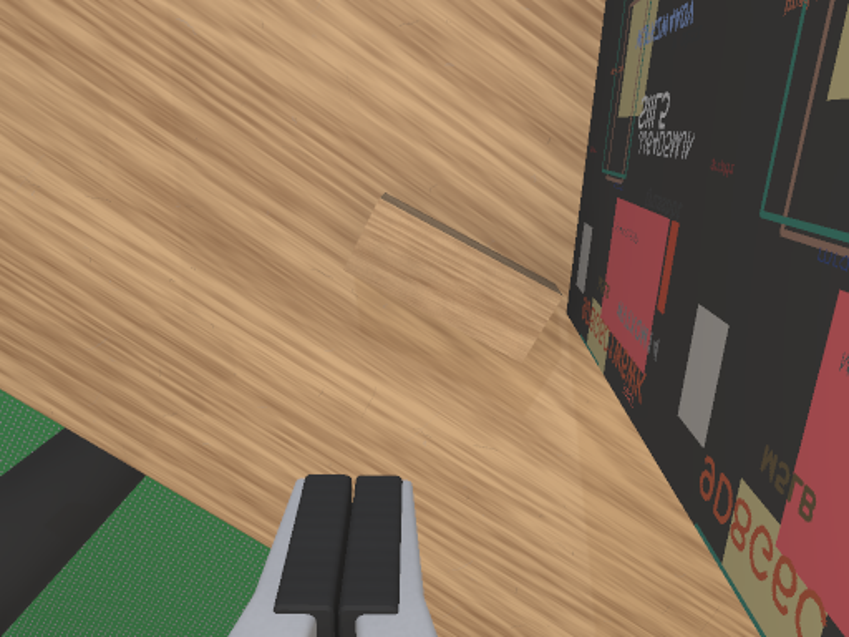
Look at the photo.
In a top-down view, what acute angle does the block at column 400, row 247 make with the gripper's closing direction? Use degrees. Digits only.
26
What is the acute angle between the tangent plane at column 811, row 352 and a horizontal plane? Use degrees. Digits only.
90
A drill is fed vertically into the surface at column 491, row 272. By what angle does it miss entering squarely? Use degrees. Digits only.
0
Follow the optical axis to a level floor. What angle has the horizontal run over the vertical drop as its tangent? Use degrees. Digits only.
17
